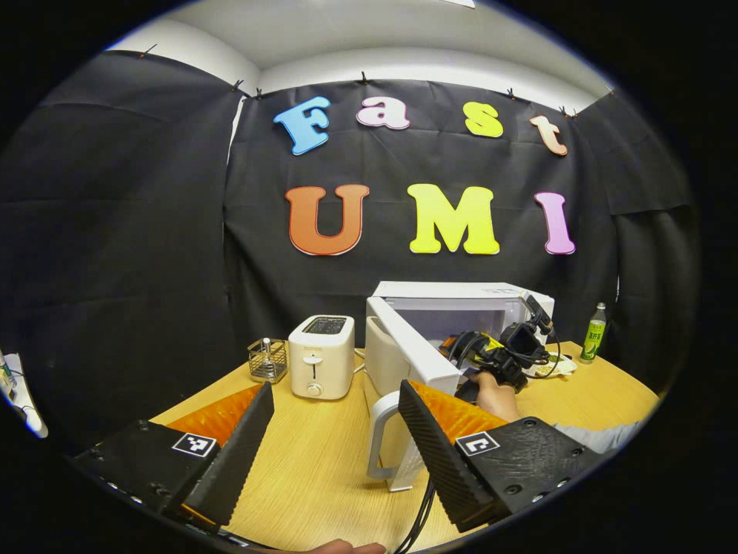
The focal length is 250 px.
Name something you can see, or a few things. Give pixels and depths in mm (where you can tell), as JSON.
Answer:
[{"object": "wooden table", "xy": [314, 462], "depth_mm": 256}, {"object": "wire holder", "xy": [267, 360]}, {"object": "oven door", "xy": [410, 362]}, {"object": "toaster", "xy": [321, 366], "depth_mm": 428}]

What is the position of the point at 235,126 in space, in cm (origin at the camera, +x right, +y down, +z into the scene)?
(-60.6, -82.7, 83.5)

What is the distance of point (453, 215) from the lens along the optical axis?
32.77 inches

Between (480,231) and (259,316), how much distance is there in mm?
920

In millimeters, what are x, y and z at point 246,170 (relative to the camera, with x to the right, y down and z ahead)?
(-504, -519, 857)

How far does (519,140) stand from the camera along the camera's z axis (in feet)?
2.59

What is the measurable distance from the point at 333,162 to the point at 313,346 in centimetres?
77.5

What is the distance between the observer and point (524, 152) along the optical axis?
788mm

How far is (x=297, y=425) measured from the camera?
346 mm

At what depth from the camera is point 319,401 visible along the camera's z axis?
436mm

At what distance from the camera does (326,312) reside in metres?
0.87

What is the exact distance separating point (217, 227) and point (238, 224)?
0.300 feet

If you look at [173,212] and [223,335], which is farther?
[223,335]

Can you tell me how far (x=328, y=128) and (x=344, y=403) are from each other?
1.08m

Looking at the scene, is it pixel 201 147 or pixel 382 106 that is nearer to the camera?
pixel 201 147

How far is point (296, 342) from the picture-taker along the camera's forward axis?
0.43 m

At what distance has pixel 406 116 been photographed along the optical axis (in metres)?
0.82

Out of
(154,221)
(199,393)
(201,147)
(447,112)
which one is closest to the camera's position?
(199,393)
